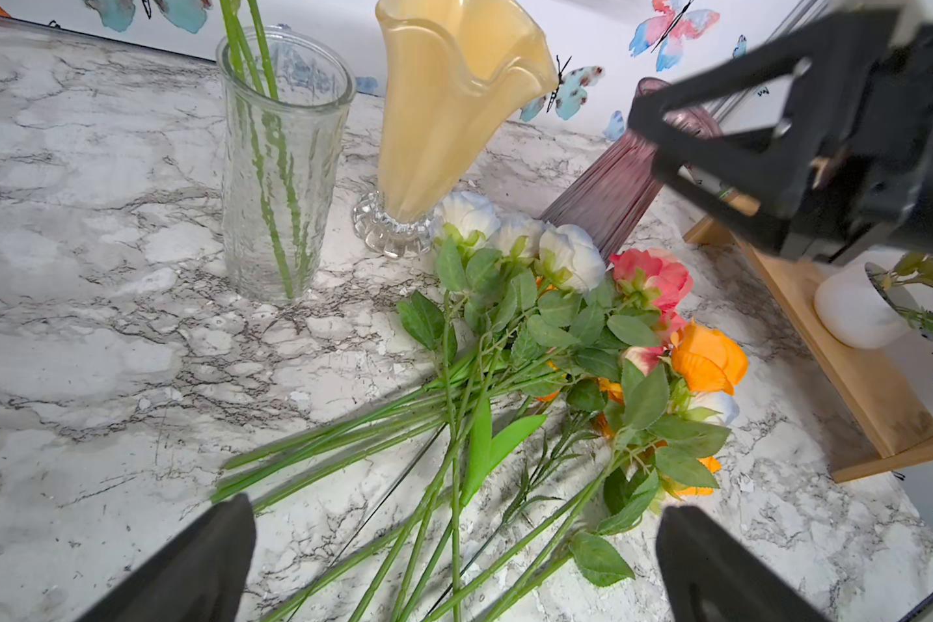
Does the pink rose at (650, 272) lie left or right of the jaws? Relative to the end effector, the pink rose at (650, 272) falls on the right.
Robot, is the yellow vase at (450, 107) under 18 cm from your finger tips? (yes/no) No.
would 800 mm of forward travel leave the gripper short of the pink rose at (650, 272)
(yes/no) No.
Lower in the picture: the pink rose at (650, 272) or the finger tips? In the picture, the finger tips appear lower than the pink rose at (650, 272).
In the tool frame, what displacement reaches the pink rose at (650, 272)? In the gripper's own frame, the offset from the fingertips to the pink rose at (650, 272) is 20.7 cm right, 11.7 cm down and 35.0 cm forward.
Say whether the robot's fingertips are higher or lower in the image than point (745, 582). In the image, the robot's fingertips appear higher than point (745, 582).
